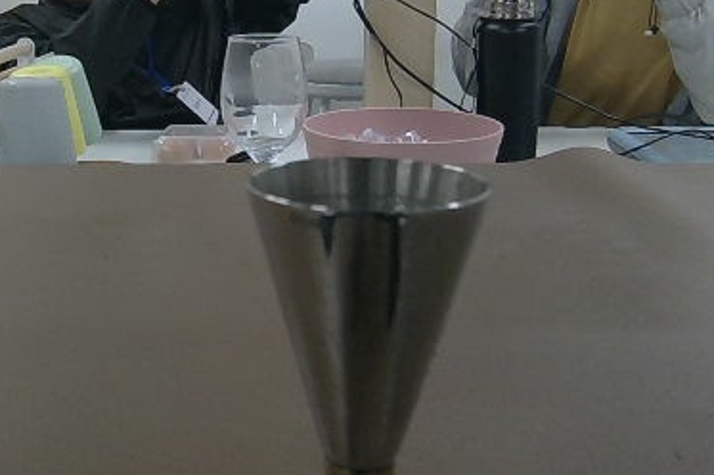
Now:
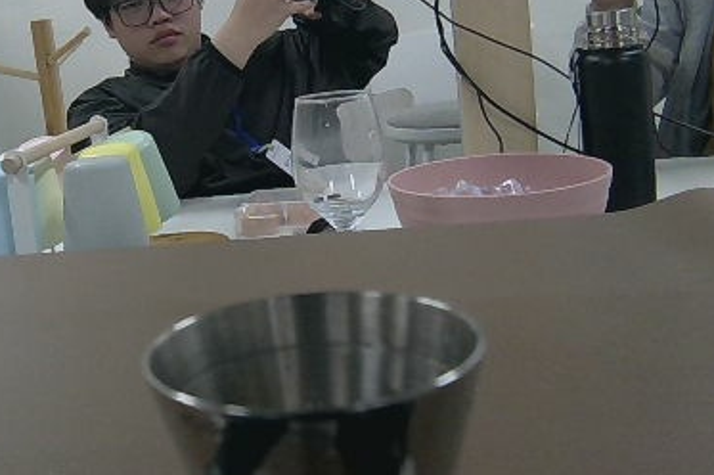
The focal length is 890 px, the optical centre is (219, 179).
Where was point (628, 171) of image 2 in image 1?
[513, 132]
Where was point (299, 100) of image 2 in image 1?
[231, 39]
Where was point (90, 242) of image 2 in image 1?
[23, 158]
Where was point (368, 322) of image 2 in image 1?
[401, 183]
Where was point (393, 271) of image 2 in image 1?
hidden
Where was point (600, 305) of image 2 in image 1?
[497, 235]
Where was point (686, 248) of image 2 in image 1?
[568, 195]
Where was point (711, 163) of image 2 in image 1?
[581, 134]
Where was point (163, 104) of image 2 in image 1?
[76, 34]
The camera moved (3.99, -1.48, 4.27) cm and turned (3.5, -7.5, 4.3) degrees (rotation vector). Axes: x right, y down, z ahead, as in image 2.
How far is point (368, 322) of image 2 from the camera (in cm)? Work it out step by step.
Same point in image 1: (401, 183)
Lens distortion: small
Without the rotation = (401, 183) rotated by (-3.5, 7.5, -4.3) degrees = (529, 220)
Disparity in x = 529 − 368 = 161 px
Pixels from centre = 529 − 219 = 310 px
Depth = (focal length × move right − pixels from centre × move ahead) / disparity = (890 × 3.99 − 310 × 4.27) / 161 = (3551.1 − 1323.7) / 161 = 2227.4 / 161 = 13.8 cm
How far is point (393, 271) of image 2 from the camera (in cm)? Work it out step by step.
Same point in image 1: hidden, so can't triangulate
Estimated depth ≈ 54.4 cm
